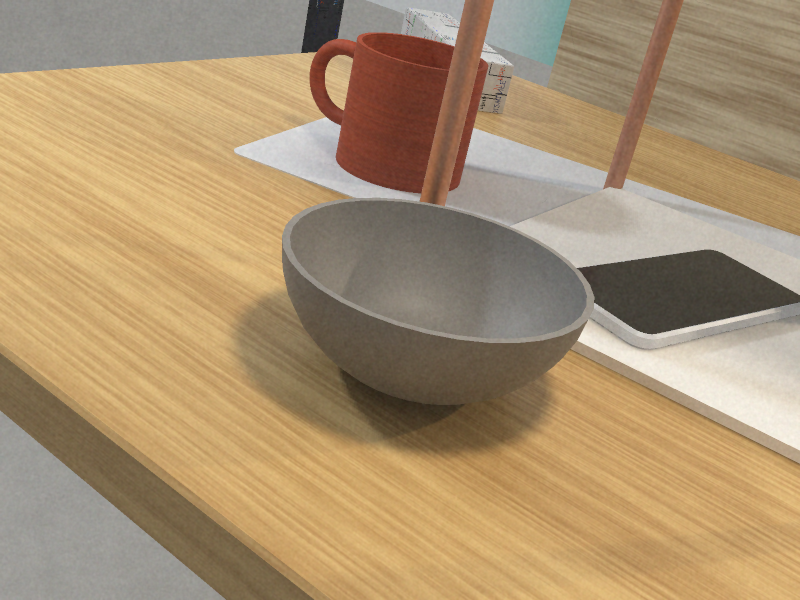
<question>Now determine: the mug @ (392, 106) or the phone @ (683, 297), which is farther from the camera?</question>
<answer>the mug</answer>
<question>Say which is more distant from the camera: the bowl @ (431, 291) or pixel (421, 166).</question>
<answer>pixel (421, 166)</answer>
<question>Give the depth of pixel (748, 245) relative to the camera. No need to be exact.</question>
<answer>60cm</answer>
<question>distance from camera to pixel (9, 428)? No need to be exact.</question>
<answer>171cm</answer>
<question>Which of these two is further from the camera: pixel (179, 476), pixel (794, 456)?</question>
<answer>pixel (794, 456)</answer>
<question>Pixel (636, 206) and pixel (456, 242): which one is nearer to the camera?</question>
<answer>pixel (456, 242)</answer>
